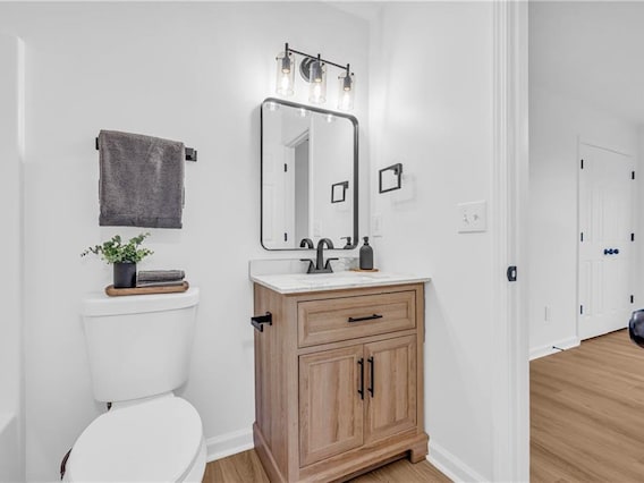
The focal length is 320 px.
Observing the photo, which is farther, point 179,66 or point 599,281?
point 599,281

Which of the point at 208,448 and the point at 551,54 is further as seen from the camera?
the point at 551,54

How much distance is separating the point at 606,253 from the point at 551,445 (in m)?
2.73

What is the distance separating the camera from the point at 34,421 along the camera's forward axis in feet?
3.97

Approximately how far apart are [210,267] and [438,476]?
137cm

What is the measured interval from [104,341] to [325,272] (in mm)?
1016

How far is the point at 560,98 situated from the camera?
9.98ft

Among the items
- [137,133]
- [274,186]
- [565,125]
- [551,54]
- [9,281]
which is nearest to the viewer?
[9,281]

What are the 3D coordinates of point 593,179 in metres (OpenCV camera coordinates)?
(2.73, -0.62, 3.36)

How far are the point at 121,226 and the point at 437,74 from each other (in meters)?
1.57

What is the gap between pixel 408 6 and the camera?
1.69 metres

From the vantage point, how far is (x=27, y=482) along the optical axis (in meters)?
1.20

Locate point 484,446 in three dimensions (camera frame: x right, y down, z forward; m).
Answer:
(0.64, 0.81, 1.29)

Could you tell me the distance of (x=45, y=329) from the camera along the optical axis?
1.23 m

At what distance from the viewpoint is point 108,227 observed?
133cm

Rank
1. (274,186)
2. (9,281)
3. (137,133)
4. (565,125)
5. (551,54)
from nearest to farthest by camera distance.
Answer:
(9,281), (137,133), (274,186), (551,54), (565,125)

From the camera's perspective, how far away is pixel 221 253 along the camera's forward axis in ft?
5.08

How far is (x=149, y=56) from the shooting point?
1420mm

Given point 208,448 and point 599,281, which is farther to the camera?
point 599,281

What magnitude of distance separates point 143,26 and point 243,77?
47 centimetres

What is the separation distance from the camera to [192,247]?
1.48 meters

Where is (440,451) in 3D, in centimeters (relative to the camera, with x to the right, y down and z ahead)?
(53, 94, 146)

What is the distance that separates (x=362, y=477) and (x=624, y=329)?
388cm
